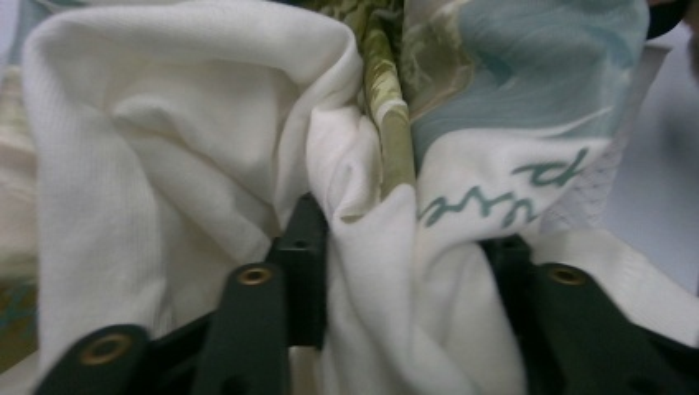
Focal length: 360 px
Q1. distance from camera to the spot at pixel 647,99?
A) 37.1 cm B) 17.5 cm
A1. B) 17.5 cm

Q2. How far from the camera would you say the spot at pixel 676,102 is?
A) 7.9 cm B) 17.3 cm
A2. B) 17.3 cm

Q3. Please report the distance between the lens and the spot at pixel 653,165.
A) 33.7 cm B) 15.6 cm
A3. B) 15.6 cm

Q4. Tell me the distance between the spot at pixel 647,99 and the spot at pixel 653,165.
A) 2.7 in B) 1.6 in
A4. B) 1.6 in

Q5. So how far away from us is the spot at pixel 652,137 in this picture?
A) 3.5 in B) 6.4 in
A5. B) 6.4 in

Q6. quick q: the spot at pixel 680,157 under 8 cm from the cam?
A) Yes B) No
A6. B) No

